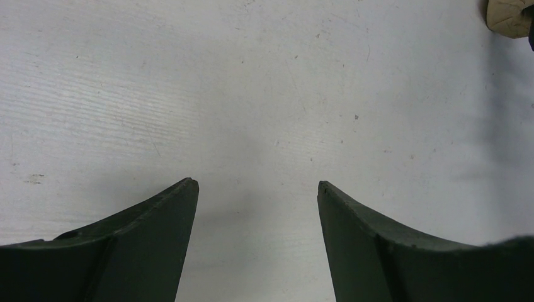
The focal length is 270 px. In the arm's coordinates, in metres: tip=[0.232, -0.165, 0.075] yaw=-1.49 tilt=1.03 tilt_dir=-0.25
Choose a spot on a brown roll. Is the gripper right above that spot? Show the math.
Brown roll: at (509, 21)
Where the gripper would land: (218, 180)
Error right in the image ≈ 0.386 m
Error up in the image ≈ 0.211 m
Image right, in the arm's axes = (cos(yaw), sin(yaw)) = (cos(-1.49), sin(-1.49)) = (0.081, -0.997)
Image up, in the arm's axes = (-sin(yaw), cos(yaw)) = (0.997, 0.081)
Move = error right × image right + error up × image up = 0.386 × (0.081, -0.997) + 0.211 × (0.997, 0.081) = (0.242, -0.368) m
Target = tip + move = (0.232, -0.165) + (0.242, -0.368) = (0.474, -0.533) m
Length of the move = √(0.242² + (-0.368)²) = 0.440 m
Lined up (within 0.02 m)? 0.440 ≥ 0.02, so no
